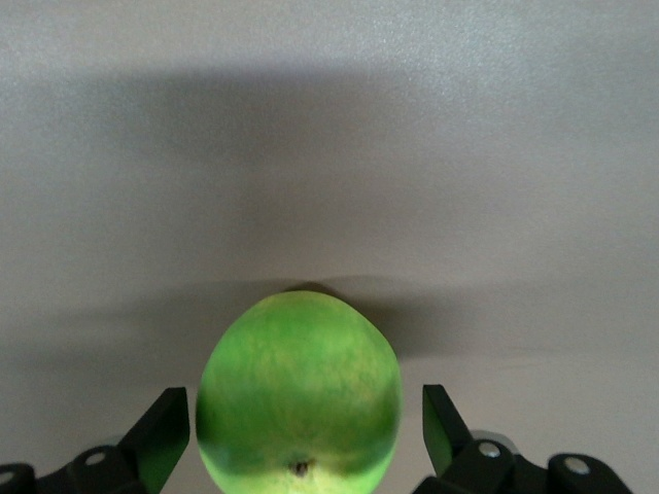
Operator: From the camera, how far is the apple at [301, 396], in inches?
Robot: Depth: 4.9 inches.
